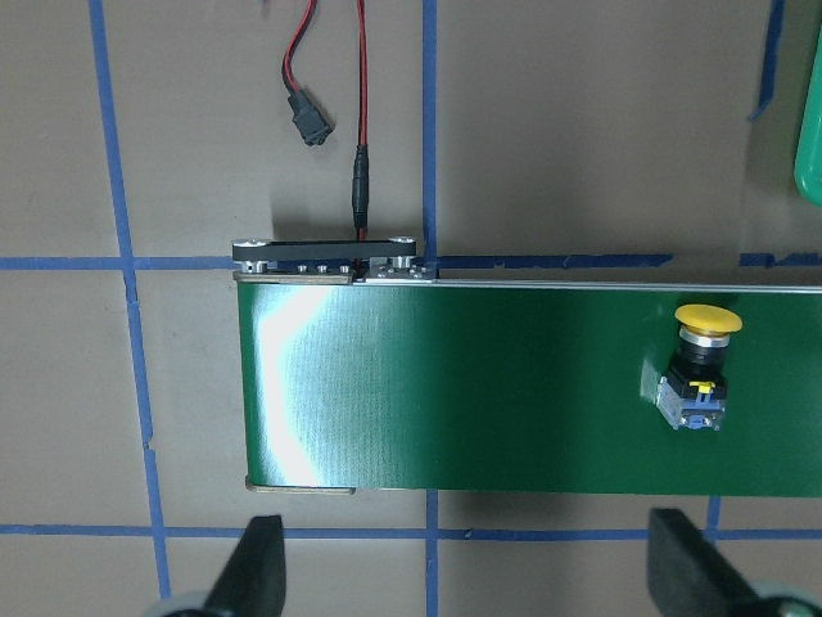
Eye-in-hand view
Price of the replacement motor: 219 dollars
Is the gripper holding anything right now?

No, the gripper is not holding anything.

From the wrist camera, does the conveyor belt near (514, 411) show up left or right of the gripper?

Right

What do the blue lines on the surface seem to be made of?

They seem to be made of strips of adhesive tape.

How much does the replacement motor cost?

The replacement motor costs 219 dollars.

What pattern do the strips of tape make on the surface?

A grid of lines

